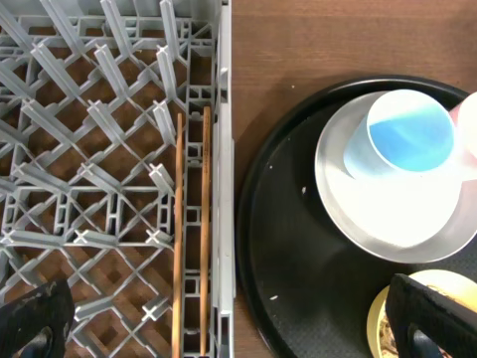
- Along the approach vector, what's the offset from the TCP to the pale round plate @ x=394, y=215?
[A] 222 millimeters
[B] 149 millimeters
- [A] 222 millimeters
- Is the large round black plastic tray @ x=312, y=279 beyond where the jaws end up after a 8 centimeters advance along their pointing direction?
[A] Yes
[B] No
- [A] Yes
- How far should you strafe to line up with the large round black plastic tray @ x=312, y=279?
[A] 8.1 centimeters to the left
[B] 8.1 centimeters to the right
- [B] 8.1 centimeters to the right
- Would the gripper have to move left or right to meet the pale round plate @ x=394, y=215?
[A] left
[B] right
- [B] right
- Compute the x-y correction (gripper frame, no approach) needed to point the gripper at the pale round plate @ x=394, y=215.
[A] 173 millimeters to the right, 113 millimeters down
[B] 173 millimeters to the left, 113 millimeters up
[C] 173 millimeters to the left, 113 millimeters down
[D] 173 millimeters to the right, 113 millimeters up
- [A] 173 millimeters to the right, 113 millimeters down
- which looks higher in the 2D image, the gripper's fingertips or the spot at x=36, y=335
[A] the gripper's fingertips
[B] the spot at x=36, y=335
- [A] the gripper's fingertips
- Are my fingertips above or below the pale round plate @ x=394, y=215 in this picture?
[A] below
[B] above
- [A] below
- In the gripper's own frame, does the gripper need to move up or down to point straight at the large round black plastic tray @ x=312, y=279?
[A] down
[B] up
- [A] down
